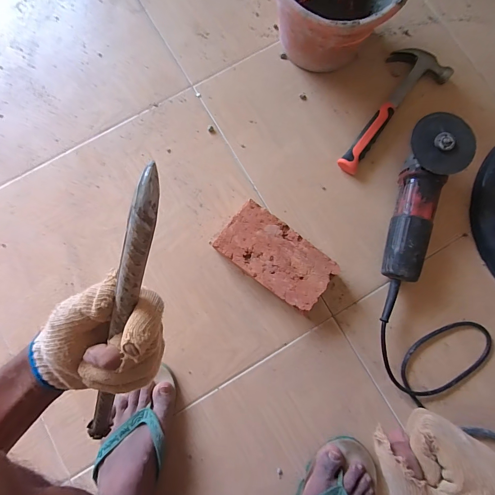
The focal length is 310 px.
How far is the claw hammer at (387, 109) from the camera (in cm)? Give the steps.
Edge pixels: (438, 61), (337, 162)
True span across the line of sight ≈ 25.7 cm
Span in the image = √((438 - 337)² + (162 - 61)²) = 143 px
Distance from the camera = focal length × true span / span in the image = 310 × 25.7 / 143 = 55.7 cm
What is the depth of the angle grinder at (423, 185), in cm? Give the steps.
Edge pixels: (452, 113), (402, 281)
True span across the line of sight ≈ 28.3 cm
Span in the image = √((452 - 402)² + (281 - 113)²) = 175 px
Distance from the camera = focal length × true span / span in the image = 310 × 28.3 / 175 = 50.1 cm
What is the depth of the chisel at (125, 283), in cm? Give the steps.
Edge pixels: (153, 161), (98, 440)
True span across the line of sight ≈ 22.8 cm
Span in the image = √((153 - 98)² + (440 - 161)²) = 284 px
Distance from the camera = focal length × true span / span in the image = 310 × 22.8 / 284 = 24.9 cm
